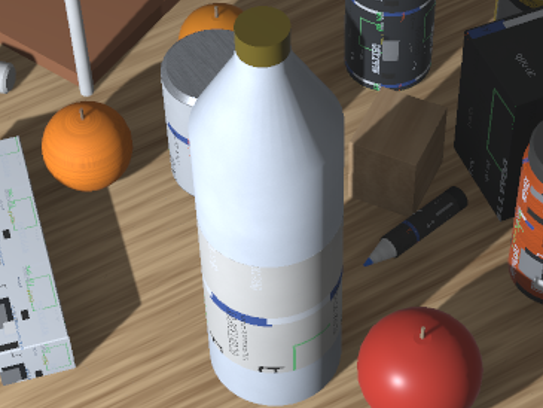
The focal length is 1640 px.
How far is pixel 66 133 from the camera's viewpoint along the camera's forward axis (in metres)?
1.154

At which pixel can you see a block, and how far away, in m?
(396, 151), 1.134 m

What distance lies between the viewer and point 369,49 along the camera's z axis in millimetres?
1210

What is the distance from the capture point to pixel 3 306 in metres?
1.089

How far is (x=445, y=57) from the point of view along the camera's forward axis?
126.8cm

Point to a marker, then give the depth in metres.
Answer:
(418, 225), 1.149 metres

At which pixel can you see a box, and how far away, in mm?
(515, 96), 1076 mm

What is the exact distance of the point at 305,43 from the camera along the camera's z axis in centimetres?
128.0

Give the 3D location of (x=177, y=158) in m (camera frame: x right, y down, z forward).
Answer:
(-0.066, -0.032, 1.165)

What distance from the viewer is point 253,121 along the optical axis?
884 millimetres

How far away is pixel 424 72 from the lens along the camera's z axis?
124.4 centimetres

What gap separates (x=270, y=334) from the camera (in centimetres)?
101.6

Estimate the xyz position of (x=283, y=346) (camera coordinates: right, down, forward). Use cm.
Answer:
(0.7, 8.8, 102.7)
